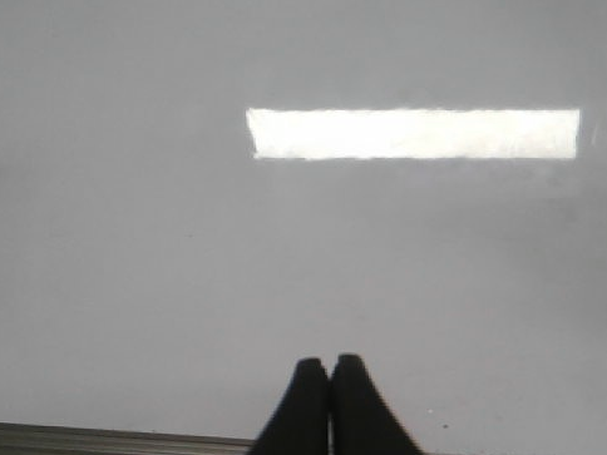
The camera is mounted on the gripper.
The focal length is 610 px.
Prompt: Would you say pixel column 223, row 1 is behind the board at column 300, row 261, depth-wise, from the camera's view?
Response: yes

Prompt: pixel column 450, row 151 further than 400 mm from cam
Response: no

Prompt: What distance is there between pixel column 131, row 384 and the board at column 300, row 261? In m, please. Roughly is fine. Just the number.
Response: 0.09

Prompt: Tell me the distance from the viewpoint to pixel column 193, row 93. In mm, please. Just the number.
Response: 331

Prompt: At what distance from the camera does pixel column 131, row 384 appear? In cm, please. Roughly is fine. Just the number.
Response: 28

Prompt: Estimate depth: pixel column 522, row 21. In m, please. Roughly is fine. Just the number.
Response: 0.33

